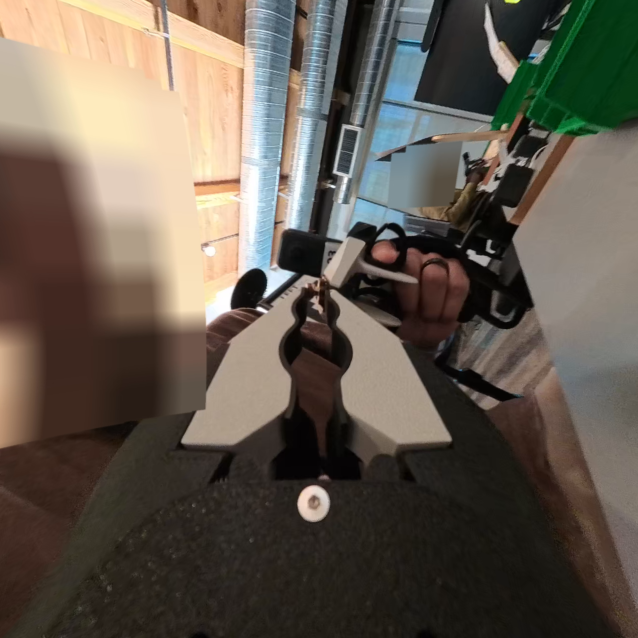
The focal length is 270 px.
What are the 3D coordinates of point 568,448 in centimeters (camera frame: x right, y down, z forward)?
(20.0, 10.3, 21.4)

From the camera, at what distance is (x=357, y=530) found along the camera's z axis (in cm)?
4.6

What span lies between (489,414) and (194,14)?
356.8cm

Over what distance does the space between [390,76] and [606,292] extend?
18.605 feet

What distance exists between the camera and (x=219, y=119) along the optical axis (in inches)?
113.83

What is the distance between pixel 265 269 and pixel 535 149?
337.3cm

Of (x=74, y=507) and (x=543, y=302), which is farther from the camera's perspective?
(x=543, y=302)

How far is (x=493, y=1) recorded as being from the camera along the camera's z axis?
2524 millimetres

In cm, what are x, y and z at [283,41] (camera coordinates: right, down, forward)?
(-31.5, -247.1, 238.2)

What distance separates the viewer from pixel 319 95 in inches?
117.46

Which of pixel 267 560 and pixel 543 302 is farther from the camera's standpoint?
pixel 543 302

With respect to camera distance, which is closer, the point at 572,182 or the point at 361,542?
the point at 361,542

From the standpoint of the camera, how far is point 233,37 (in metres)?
2.610

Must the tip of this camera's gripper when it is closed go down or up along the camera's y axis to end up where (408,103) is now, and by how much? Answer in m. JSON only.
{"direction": "up", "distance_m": 3.467}

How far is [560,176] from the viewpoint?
481 millimetres

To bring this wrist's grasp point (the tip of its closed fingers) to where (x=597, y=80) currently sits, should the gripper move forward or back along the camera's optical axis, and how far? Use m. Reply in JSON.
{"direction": "forward", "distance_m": 0.105}

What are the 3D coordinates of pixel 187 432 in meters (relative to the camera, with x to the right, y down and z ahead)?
(-0.033, 0.028, 0.066)

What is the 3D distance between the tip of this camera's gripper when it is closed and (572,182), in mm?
504

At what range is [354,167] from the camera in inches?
172.12

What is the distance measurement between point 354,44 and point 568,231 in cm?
529.7

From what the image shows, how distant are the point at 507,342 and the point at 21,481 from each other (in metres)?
2.683

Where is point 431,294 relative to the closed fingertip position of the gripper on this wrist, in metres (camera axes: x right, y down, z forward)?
(0.097, -0.006, 0.076)

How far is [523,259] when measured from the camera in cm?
45.8

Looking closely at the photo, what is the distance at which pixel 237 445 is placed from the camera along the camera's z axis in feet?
0.208

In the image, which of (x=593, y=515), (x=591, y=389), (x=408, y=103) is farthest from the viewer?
(x=408, y=103)

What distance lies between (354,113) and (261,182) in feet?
7.478

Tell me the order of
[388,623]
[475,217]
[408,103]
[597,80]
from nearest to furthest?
[388,623]
[597,80]
[475,217]
[408,103]
